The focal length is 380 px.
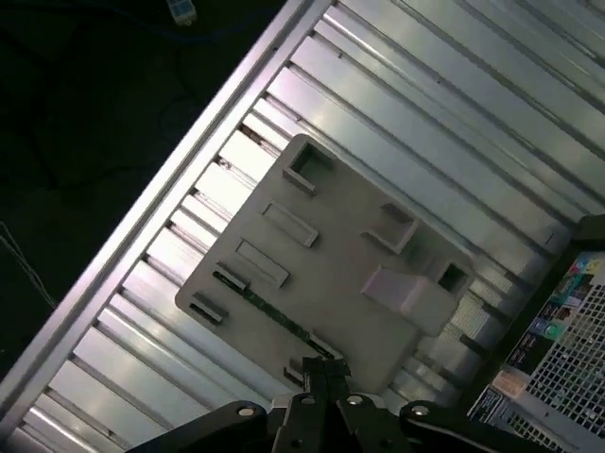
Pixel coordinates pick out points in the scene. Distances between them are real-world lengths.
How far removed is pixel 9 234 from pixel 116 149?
0.431 m

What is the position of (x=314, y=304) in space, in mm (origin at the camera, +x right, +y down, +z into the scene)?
(11, 70, 359)

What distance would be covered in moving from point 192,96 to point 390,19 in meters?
0.937

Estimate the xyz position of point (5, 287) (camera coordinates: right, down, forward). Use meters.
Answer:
(-0.940, 0.178, 1.169)

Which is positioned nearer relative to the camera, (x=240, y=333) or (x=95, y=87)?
(x=240, y=333)

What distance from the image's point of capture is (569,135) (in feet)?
1.236

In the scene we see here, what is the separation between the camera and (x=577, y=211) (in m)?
0.375

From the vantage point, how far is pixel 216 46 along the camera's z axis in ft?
3.883

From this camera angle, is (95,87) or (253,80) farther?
(95,87)

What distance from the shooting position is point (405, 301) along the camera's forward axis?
0.228 metres

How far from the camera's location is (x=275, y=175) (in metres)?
0.361

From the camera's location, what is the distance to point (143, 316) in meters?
0.363

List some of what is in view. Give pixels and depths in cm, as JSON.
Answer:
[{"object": "grey fixture plate", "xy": [340, 256], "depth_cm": 36.1}]

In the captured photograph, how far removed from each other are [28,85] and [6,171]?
0.278 metres

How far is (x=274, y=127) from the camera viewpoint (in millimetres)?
371

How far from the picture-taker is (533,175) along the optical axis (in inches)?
14.86

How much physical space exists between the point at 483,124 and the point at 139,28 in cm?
118.6
